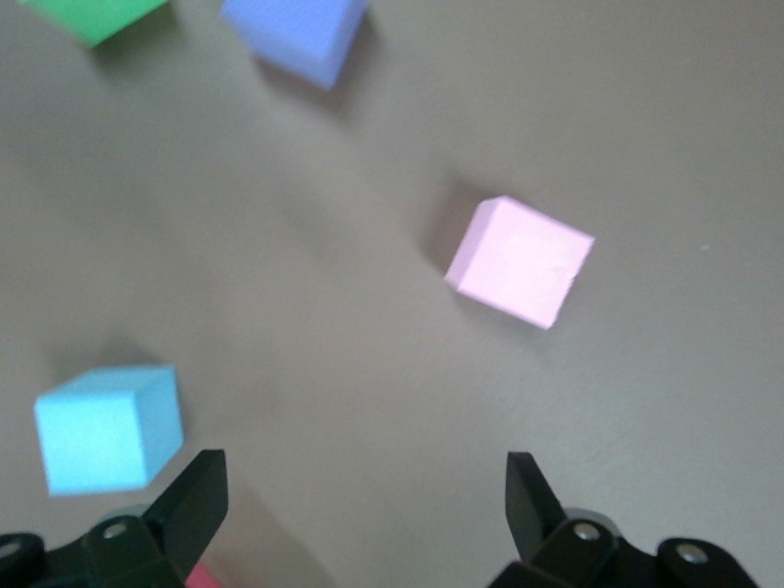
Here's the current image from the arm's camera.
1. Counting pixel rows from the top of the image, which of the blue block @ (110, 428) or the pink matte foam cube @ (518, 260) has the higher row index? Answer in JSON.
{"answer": "the blue block"}
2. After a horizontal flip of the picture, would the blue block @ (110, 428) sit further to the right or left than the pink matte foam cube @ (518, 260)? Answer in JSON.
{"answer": "right"}
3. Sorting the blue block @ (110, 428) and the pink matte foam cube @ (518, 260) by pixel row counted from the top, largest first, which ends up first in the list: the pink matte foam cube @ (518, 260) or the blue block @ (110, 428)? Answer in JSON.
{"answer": "the blue block"}
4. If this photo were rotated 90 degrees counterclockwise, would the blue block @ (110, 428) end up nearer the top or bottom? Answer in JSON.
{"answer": "bottom"}
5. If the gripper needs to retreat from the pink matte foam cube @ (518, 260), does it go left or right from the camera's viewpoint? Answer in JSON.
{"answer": "left"}
